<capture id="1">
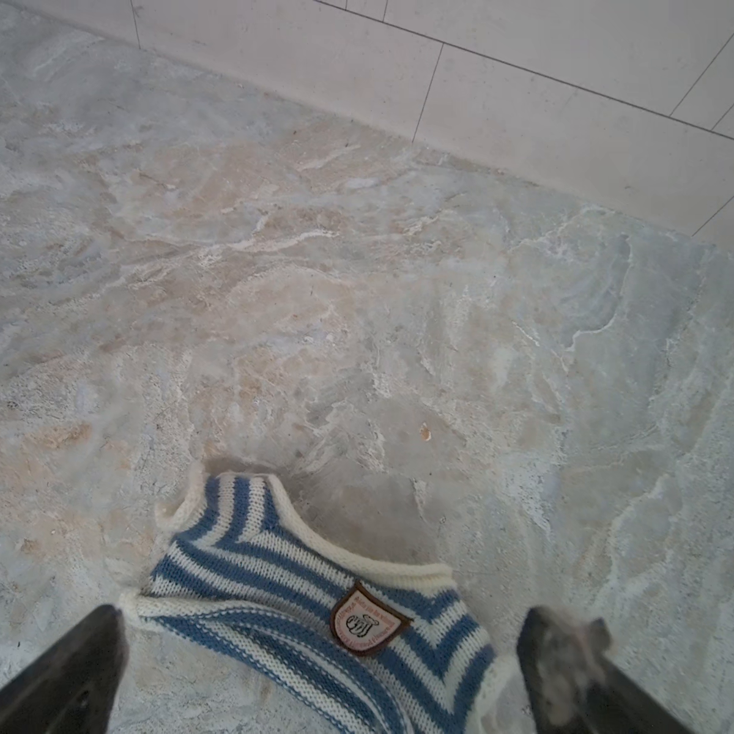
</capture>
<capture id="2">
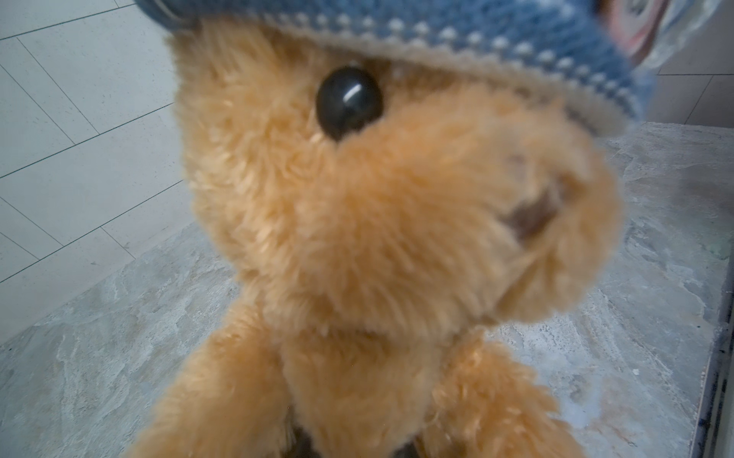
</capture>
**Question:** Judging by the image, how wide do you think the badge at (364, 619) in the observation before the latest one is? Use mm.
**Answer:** Probably around 33 mm.

